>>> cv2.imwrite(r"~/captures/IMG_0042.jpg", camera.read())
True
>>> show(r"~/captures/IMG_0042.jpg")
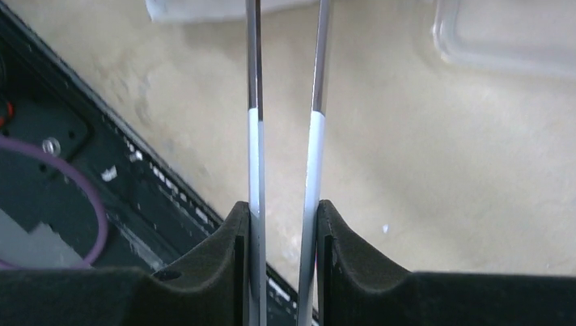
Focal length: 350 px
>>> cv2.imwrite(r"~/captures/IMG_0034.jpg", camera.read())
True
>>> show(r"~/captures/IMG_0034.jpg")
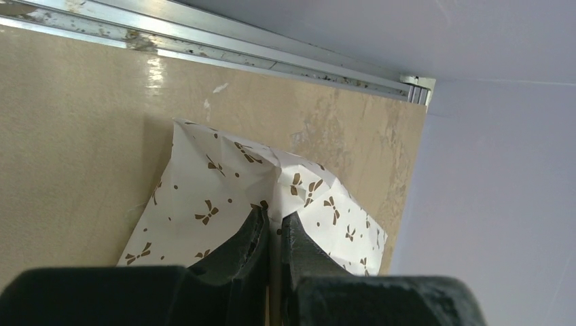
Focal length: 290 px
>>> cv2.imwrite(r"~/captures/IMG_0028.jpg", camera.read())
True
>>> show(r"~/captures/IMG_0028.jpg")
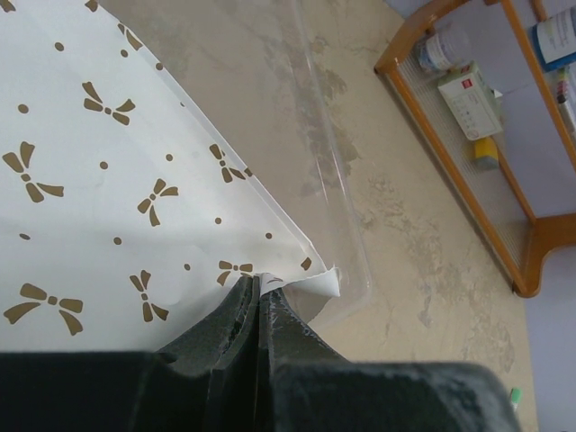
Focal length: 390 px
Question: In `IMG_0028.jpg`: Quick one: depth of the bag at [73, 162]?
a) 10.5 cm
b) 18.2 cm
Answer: b)

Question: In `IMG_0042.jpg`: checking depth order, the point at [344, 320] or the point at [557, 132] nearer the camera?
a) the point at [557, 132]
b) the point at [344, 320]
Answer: b)

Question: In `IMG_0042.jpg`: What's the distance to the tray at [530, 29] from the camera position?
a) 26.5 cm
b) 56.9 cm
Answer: a)

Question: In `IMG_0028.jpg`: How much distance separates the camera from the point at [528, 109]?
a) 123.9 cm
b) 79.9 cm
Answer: b)

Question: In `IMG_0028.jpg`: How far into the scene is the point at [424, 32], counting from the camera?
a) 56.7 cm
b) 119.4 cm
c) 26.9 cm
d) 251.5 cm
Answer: a)

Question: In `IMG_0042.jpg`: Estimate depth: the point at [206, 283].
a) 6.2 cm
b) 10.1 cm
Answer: a)

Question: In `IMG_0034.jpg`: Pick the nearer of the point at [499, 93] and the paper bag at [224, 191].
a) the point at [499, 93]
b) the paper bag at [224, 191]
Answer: b)

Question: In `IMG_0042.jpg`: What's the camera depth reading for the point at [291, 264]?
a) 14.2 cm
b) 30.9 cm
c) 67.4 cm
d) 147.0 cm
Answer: b)

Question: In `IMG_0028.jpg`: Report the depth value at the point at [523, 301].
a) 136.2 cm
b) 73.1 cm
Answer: b)

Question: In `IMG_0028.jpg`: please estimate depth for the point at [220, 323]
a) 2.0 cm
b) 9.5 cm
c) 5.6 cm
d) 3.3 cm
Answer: b)

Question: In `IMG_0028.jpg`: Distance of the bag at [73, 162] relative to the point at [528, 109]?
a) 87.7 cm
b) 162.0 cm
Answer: a)

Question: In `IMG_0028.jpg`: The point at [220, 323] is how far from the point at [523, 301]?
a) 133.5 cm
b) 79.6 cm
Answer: b)

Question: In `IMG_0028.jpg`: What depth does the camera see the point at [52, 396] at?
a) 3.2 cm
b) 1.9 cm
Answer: a)

